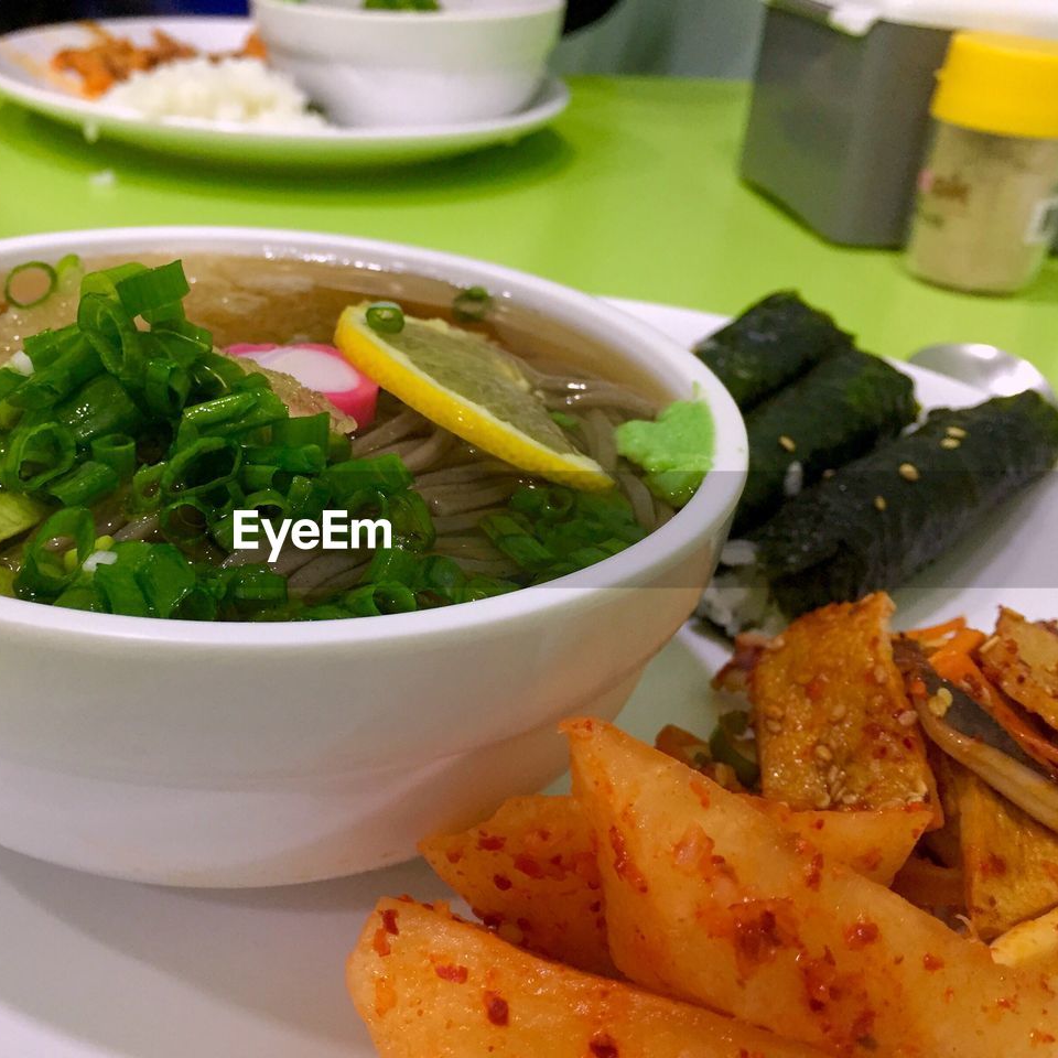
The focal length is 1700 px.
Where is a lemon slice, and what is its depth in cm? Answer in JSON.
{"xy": [466, 392], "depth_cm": 32.9}
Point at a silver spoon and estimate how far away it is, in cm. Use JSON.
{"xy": [985, 368], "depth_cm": 48.6}
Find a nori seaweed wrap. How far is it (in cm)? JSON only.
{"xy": [885, 513], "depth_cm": 38.4}
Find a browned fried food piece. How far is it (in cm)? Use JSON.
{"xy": [838, 715], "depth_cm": 32.4}
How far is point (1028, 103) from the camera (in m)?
0.499
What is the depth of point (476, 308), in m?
0.374
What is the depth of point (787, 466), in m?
0.406
